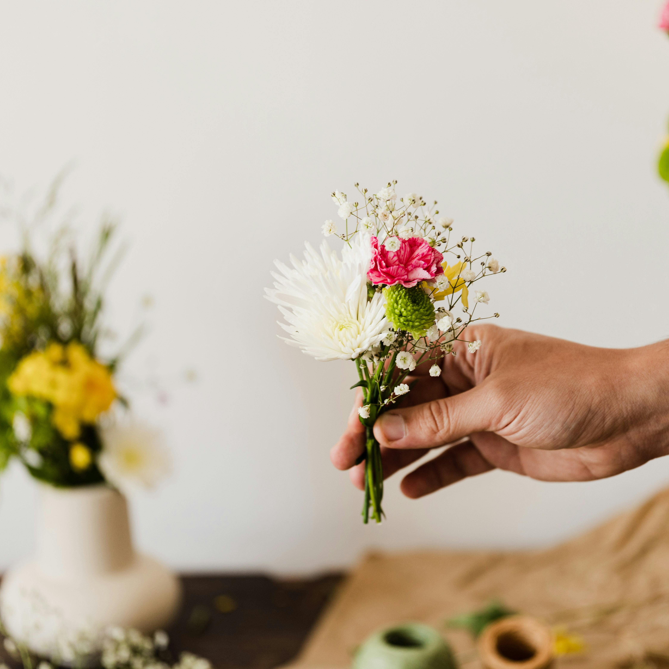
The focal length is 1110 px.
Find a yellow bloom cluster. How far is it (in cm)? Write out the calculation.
Position in the image: (66, 385)
Endpoints: (20, 361), (109, 407)
Size in the image = sqrt((109 - 20)^2 + (407 - 361)^2) = 100 px
Physical size ≈ 7.9 cm
Distance = focal length * physical size / size in the image = 1110 * 7.9 / 100 = 87.7 cm
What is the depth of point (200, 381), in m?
1.083
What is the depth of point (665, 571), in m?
1.013
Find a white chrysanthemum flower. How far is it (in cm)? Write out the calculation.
Position in the image: (329, 303)
Endpoints: (293, 256), (364, 352)
Size in the image = sqrt((364 - 293)^2 + (352 - 256)^2) = 119 px
Physical size ≈ 6.1 cm
Distance = focal length * physical size / size in the image = 1110 * 6.1 / 119 = 56.9 cm
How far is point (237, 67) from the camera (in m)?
0.996
